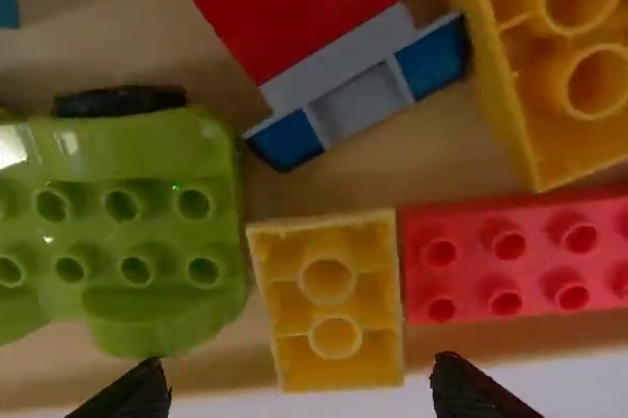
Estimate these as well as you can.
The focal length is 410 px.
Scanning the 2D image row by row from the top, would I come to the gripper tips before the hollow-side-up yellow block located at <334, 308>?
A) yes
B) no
B
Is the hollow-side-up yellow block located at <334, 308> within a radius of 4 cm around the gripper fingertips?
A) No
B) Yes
B
